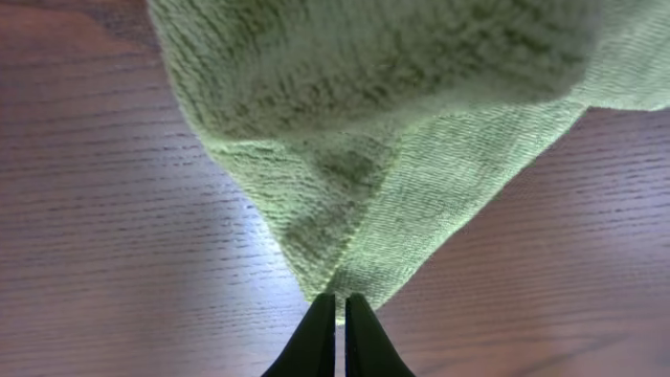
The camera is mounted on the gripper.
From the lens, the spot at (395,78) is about 84 mm away.
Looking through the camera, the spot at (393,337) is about 179 mm away.
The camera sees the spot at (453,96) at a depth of 86 mm.
